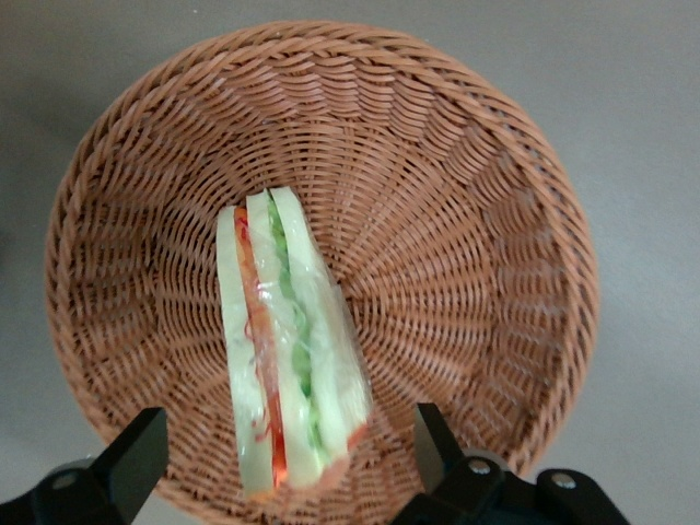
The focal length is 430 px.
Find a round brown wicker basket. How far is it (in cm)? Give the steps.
Location: (458, 218)
Opposite edges: (46, 272), (595, 272)
Apparent size = 595 - 46 = 549 px
Physical size: about 28.7 cm
Depth = focal length * physical size / apparent size = 430 * 28.7 / 549 = 22.5 cm
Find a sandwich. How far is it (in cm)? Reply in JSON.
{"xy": [286, 362], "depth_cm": 17.9}
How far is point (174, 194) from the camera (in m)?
0.257
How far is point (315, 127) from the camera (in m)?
0.241
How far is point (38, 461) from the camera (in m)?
0.314
